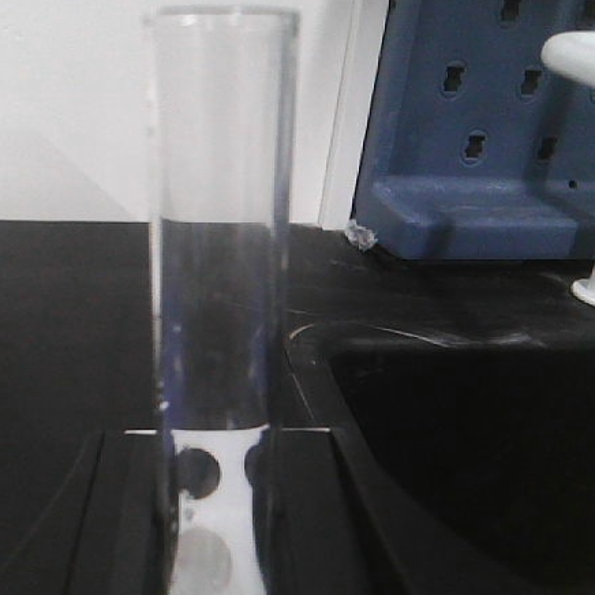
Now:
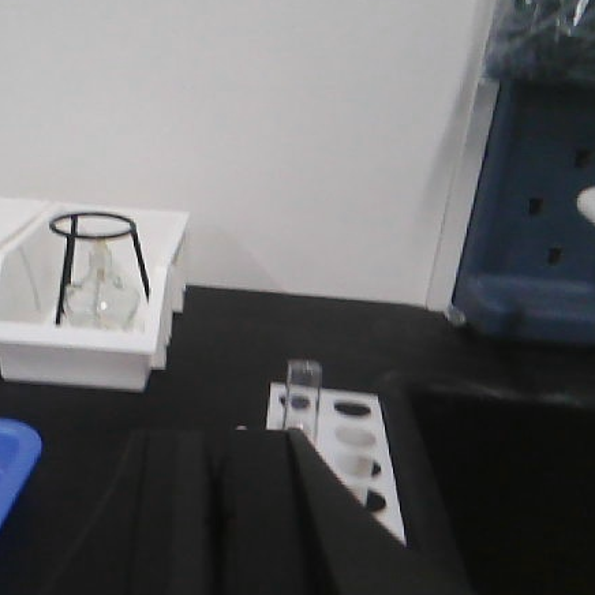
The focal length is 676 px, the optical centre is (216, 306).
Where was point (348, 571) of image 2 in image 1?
on the gripper
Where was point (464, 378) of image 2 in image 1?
[392, 323]
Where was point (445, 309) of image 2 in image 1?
[345, 227]
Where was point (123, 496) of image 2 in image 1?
on the gripper
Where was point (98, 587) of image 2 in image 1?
on the gripper
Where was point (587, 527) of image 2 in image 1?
[540, 491]
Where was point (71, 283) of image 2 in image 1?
out of view
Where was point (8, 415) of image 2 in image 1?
out of view
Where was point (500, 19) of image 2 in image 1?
out of view
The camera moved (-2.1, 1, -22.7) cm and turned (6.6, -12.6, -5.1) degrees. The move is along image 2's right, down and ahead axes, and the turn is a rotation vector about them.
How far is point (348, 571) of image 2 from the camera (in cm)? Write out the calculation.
Match in image 1: it moves with the camera, so can't triangulate
Depth by eye ≈ 7.6 cm
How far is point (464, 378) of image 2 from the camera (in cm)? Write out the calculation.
Match in image 1: (392, 323)
Lens distortion: small
Without the rotation = (392, 323) rotated by (-6.6, 12.6, 5.1) degrees = (560, 431)
Disparity in x = 560 − 464 = 96 px
Pixels from centre = 560 − 216 = 344 px
Depth = (focal length × move right − pixels from centre × move ahead) / disparity = (676 × (-2.1) − 344 × (-22.7)) / 96 = (-1419.6 − (-7808.8)) / 96 = 6389.2 / 96 = 66.6 cm
